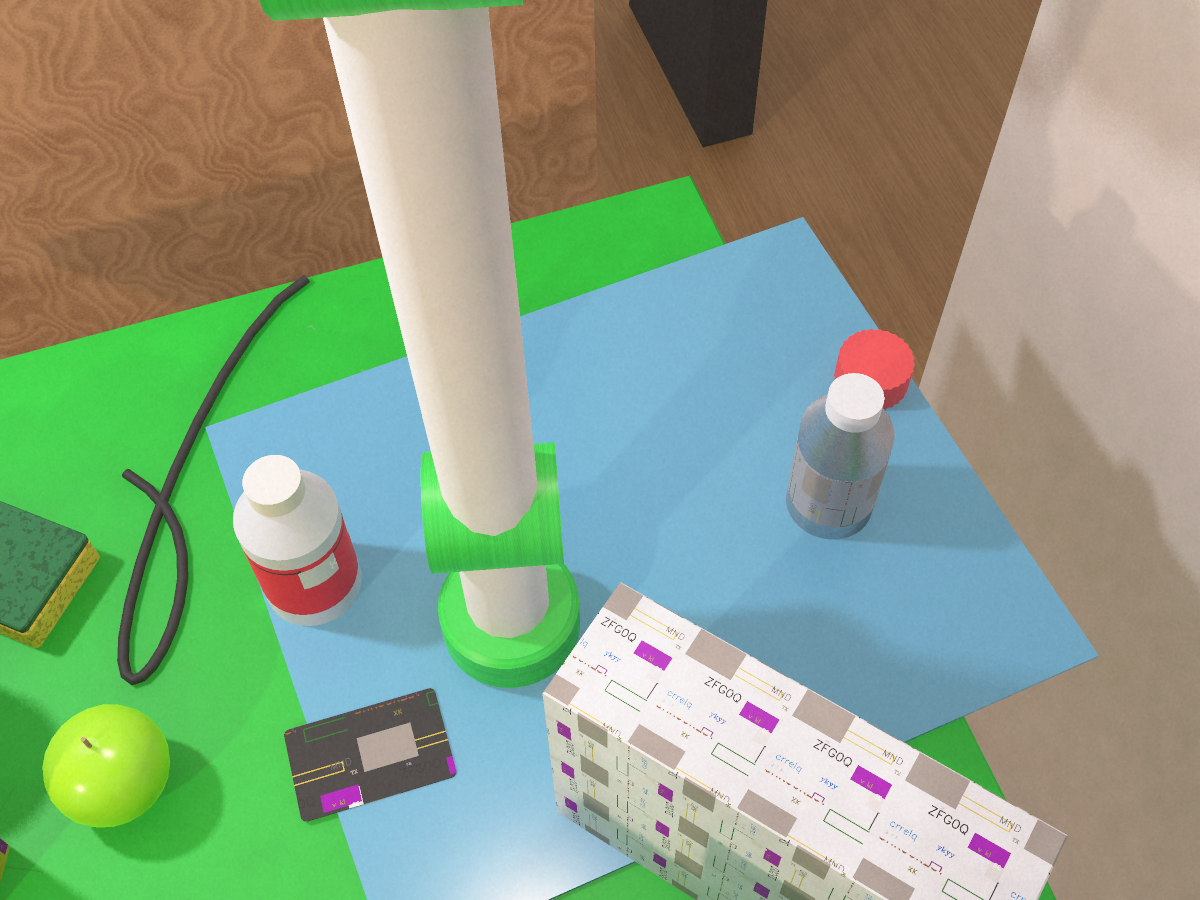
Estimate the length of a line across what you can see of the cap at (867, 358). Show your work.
Actual size ≈ 4.8 cm
Endpoints: (843, 344), (909, 383)
Apparent size = √((909 - 843)² + (383 - 344)²) = 77 px
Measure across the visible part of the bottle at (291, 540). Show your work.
Actual size ≈ 5.4 cm
Endpoints: (248, 560), (343, 518)
Apparent size = √((343 - 248)² + (560 - 518)²) = 104 px
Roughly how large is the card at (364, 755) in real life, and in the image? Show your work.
Actual size ≈ 8.6 cm
Endpoints: (293, 776), (445, 732)
Apparent size = √((445 - 293)² + (776 - 732)²) = 158 px
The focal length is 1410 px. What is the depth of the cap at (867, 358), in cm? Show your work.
Distance from the camera = focal length × actual size / apparent size = 1410 × 4.8 / 77 = 87.9 cm
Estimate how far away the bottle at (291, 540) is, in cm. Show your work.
Distance from the camera = focal length × actual size / apparent size = 1410 × 5.4 / 104 = 73.2 cm
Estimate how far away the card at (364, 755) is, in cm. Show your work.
Distance from the camera = focal length × actual size / apparent size = 1410 × 8.6 / 158 = 76.7 cm
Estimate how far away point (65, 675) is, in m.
0.805
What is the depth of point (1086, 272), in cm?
103.6
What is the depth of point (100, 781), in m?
0.716
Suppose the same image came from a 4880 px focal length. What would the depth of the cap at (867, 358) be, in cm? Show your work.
Distance from the camera = focal length × actual size / apparent size = 4880 × 4.8 / 77 = 304.2 cm
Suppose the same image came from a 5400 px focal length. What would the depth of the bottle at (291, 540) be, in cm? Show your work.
Distance from the camera = focal length × actual size / apparent size = 5400 × 5.4 / 104 = 280.4 cm
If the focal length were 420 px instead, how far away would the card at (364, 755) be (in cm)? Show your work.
Distance from the camera = focal length × actual size / apparent size = 420 × 8.6 / 158 = 22.9 cm
